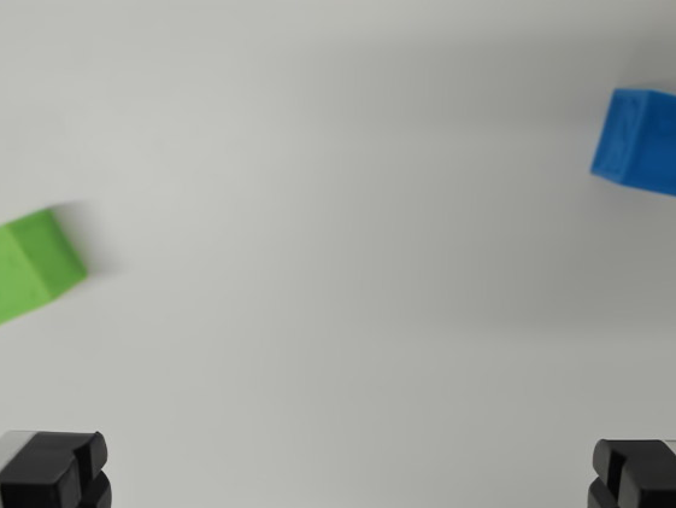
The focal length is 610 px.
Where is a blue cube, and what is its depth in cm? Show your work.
Pixel: (662, 144)
Endpoints: (652, 190), (674, 95)
Size in pixels = √((674 − 652)² + (190 − 95)²) = 98 px
True size ≈ 5.3 cm
Depth = focal length × true size ÷ size in pixels = 610 × 5.3 ÷ 98 = 33.0 cm
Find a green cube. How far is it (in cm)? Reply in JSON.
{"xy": [24, 264], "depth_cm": 37.8}
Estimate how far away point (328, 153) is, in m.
0.405
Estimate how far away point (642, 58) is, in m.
0.385
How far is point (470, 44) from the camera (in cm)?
38.4
